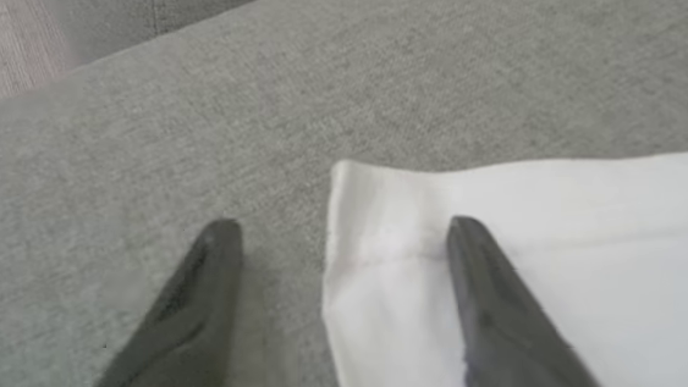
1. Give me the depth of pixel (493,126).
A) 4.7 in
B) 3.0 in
A
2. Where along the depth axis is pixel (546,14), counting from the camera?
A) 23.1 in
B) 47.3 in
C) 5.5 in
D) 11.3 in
C
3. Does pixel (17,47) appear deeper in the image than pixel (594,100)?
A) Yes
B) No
A
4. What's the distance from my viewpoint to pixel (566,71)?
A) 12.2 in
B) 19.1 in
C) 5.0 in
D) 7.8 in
C
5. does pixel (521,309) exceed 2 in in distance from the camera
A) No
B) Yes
B
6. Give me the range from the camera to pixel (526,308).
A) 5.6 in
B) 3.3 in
B
